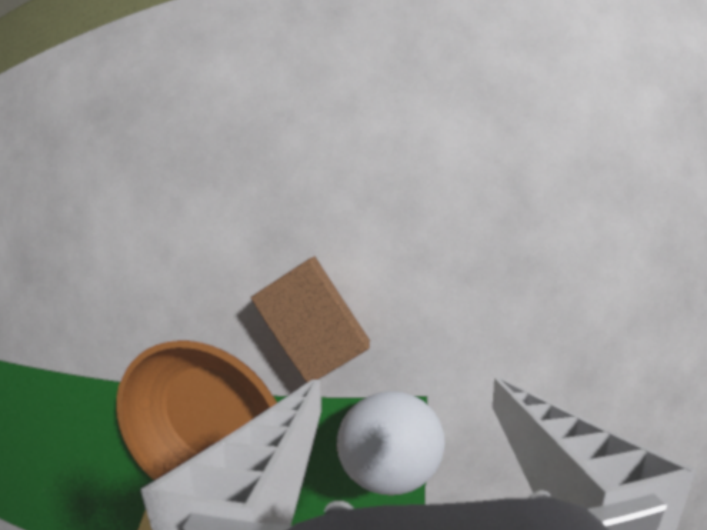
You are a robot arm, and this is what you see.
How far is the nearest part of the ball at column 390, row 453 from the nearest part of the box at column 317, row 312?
0.025 m

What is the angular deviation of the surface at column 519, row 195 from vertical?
90°

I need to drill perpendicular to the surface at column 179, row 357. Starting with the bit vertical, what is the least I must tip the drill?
46°

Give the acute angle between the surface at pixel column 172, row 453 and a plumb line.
46°

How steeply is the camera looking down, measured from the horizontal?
84°

